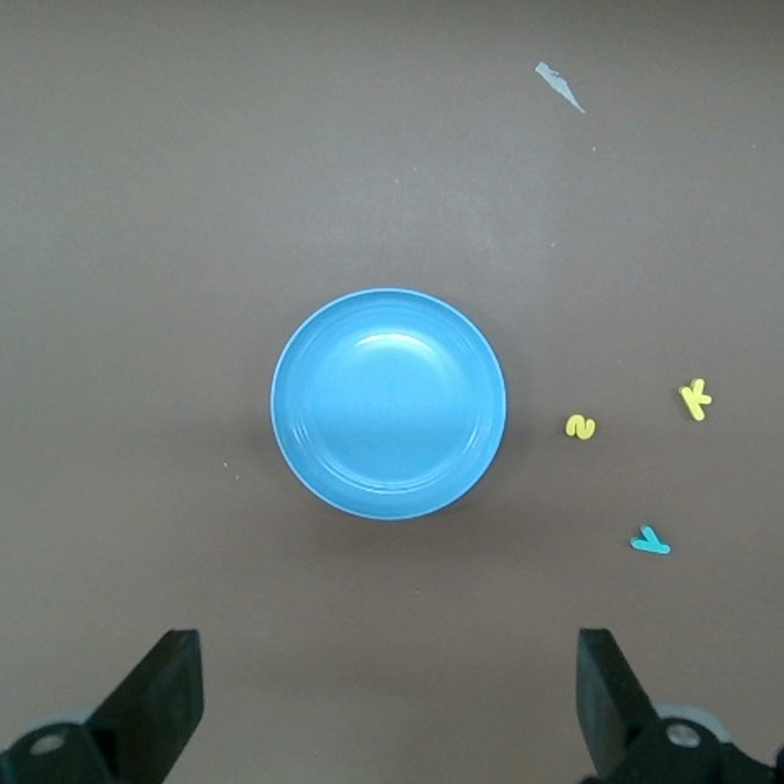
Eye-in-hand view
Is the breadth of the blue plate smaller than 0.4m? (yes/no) yes
